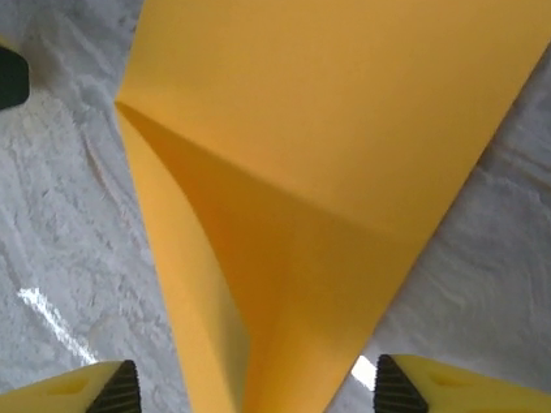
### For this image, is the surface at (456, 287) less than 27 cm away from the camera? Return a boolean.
True

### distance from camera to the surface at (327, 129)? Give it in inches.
4.8

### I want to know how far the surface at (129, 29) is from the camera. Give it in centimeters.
14.5

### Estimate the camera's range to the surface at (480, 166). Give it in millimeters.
109

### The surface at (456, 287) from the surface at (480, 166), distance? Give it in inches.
1.1

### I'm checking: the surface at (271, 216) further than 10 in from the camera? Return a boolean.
False

